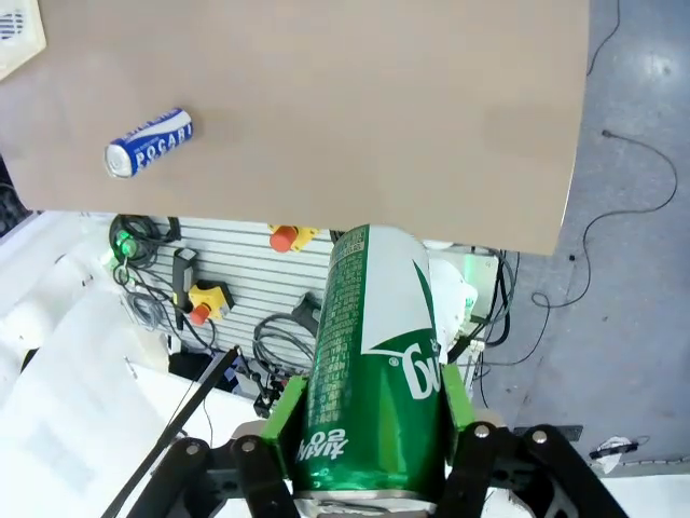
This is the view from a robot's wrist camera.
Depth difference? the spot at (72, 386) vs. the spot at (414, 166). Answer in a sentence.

The spot at (72, 386) sits 123.0 cm further back.

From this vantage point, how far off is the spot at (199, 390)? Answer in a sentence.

It's roughly 73.2 cm from the lens.

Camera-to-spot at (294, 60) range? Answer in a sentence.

It's 38.7 cm away.

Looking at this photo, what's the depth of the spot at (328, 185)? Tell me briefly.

Somewhere near 47.8 cm.

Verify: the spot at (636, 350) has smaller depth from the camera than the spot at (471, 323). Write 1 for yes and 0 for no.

0

